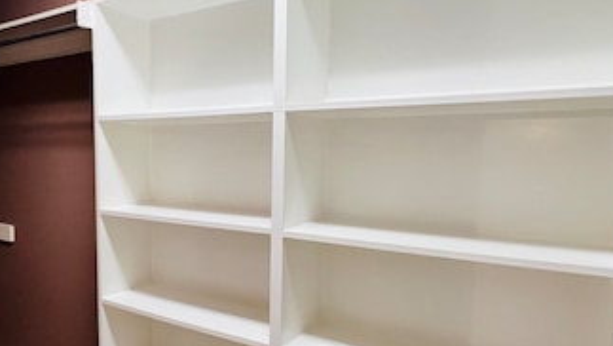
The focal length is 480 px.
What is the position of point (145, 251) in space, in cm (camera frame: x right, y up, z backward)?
(-68, -33, -189)

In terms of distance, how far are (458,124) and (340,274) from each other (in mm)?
569

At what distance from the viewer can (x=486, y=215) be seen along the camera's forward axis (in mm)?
1411

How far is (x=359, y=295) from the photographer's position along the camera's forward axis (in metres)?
1.56

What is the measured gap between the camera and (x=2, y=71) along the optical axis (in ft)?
7.78

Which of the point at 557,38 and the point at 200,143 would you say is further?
the point at 200,143

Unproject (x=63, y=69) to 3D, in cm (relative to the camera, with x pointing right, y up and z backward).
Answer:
(-119, 51, -217)

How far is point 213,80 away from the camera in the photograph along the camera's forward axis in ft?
5.82

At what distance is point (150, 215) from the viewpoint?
1569 millimetres

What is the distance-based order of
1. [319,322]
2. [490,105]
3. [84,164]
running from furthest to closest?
[84,164] → [319,322] → [490,105]

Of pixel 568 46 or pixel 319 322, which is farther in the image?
pixel 319 322

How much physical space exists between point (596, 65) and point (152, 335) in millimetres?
1722

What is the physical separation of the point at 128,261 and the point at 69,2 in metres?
1.27

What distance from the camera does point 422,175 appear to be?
1478 mm

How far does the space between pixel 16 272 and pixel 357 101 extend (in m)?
2.21

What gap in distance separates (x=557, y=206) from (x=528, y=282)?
209 mm

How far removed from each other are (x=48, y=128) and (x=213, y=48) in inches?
42.9

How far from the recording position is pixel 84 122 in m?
2.13

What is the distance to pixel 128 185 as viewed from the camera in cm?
180

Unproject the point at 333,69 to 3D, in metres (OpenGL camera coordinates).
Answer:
(0.07, 0.32, -1.58)

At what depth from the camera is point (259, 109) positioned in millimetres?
1394

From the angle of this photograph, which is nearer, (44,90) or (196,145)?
(196,145)

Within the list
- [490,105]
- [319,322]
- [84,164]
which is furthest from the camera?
[84,164]
